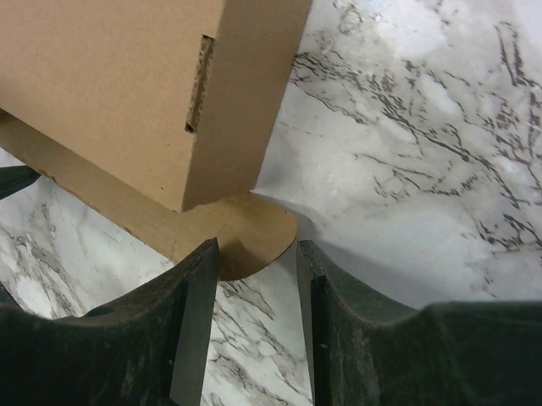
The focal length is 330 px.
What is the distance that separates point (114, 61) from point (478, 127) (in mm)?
132

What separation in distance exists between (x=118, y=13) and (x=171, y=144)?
0.05 meters

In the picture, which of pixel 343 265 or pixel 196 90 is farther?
pixel 343 265

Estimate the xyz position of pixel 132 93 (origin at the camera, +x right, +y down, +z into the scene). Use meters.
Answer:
(-0.050, -0.040, 0.118)

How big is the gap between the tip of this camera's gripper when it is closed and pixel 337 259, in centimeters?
3.7

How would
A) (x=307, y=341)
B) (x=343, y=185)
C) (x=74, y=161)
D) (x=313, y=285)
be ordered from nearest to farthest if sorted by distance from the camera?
(x=313, y=285)
(x=307, y=341)
(x=343, y=185)
(x=74, y=161)

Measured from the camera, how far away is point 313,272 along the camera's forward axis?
101 millimetres

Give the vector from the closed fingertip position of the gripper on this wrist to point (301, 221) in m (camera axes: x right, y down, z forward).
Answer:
(0.020, -0.010, 0.007)

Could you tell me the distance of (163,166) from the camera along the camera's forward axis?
119mm

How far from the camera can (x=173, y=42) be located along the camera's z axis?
10.6cm

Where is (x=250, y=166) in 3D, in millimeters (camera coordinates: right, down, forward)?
(-10, -17, 151)

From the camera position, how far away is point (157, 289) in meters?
0.09

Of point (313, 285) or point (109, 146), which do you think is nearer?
point (313, 285)

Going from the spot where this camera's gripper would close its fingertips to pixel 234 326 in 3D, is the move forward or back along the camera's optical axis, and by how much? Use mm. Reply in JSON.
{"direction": "forward", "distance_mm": 40}

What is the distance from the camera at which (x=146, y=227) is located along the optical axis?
0.17 meters

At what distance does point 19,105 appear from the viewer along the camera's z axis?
0.508 feet

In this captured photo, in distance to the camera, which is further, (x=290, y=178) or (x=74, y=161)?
(x=74, y=161)

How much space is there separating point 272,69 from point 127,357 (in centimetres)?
11.4

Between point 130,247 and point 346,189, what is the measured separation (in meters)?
0.15

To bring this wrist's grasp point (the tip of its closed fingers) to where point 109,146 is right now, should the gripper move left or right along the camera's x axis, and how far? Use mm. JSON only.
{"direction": "left", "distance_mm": 57}

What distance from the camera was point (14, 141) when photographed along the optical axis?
20.5 cm

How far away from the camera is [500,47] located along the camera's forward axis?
10.9 centimetres

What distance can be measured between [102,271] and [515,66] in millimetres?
257

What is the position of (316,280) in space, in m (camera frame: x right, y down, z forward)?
(0.012, 0.022, 0.095)

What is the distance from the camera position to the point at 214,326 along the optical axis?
19.7 centimetres

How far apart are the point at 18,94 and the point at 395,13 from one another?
0.551ft

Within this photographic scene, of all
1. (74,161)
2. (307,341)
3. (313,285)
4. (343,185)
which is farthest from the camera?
(74,161)
